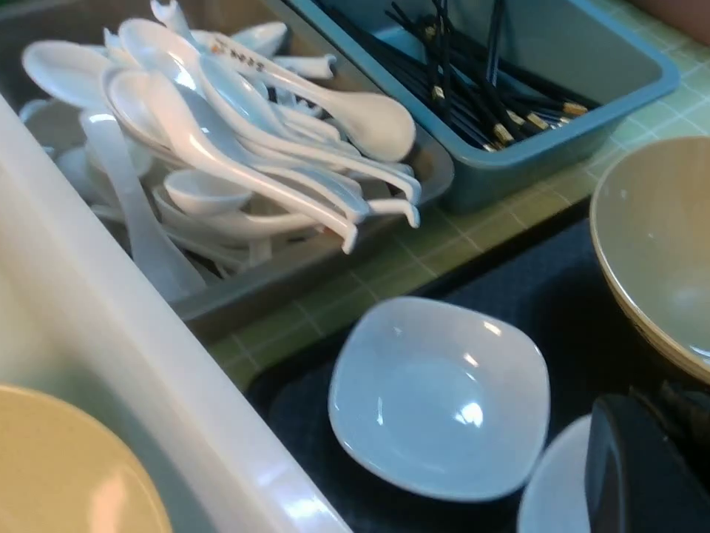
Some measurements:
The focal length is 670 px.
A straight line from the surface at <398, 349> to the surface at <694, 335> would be twenty-one centimetres long.
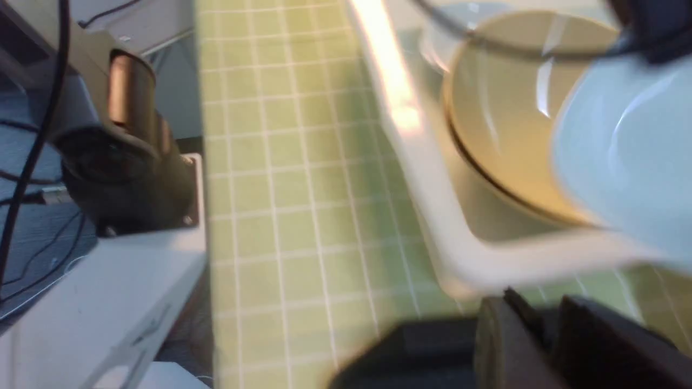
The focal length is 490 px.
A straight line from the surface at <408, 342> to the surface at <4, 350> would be forty centimetres long.
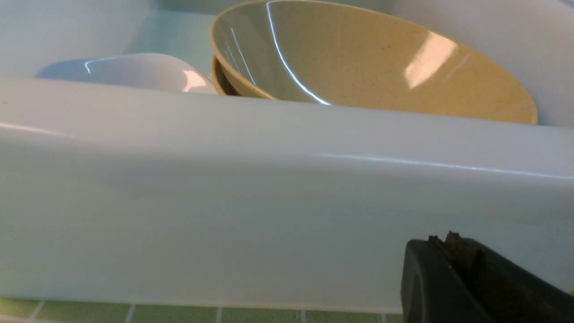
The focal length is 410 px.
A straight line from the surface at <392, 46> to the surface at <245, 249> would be twenty-seven centimetres long.
